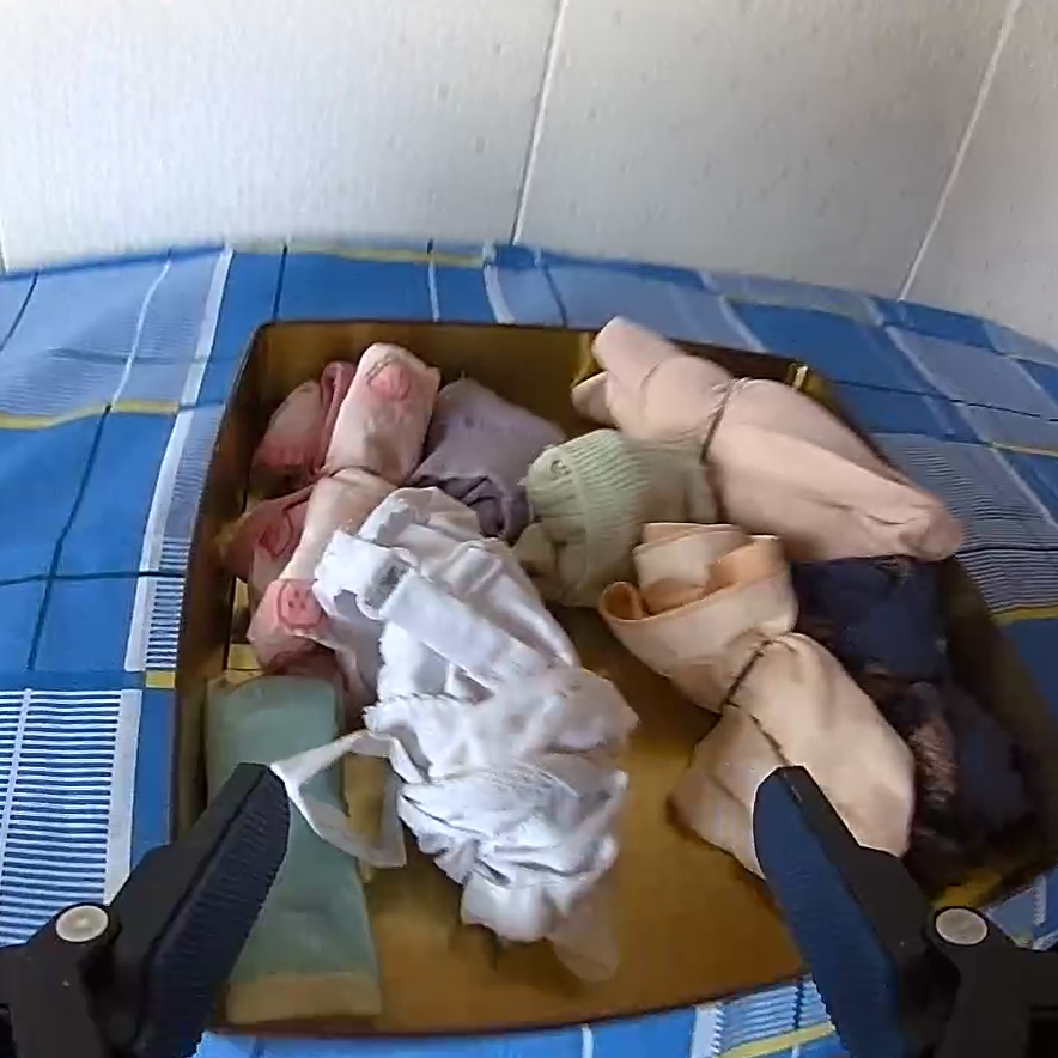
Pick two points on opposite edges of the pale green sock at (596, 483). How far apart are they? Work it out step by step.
Real span ≈ 4.8 cm
Edge pixels: (567, 441), (638, 543)
Span in pixels = √((638 − 567)² + (543 − 441)²) = 124 px
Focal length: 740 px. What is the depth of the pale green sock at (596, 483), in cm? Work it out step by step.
Depth = focal length × real span / span in pixels = 740 × 4.8 / 124 = 28.6 cm
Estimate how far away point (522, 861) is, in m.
0.200
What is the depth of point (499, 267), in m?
0.492
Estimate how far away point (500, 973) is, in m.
0.209
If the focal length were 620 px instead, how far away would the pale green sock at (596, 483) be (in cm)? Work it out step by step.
Depth = focal length × real span / span in pixels = 620 × 4.8 / 124 = 24.0 cm
